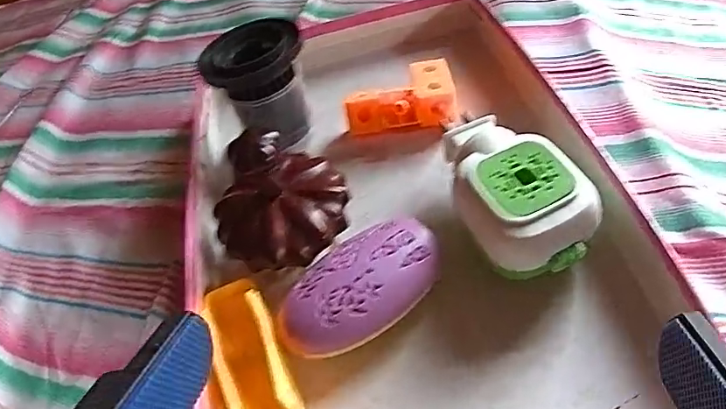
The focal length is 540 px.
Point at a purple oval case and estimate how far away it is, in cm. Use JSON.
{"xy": [373, 277], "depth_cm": 20.2}
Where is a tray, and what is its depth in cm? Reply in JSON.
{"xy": [508, 399], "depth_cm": 18.9}
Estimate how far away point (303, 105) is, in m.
0.286
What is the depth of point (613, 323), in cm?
20.6
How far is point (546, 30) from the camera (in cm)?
35.8
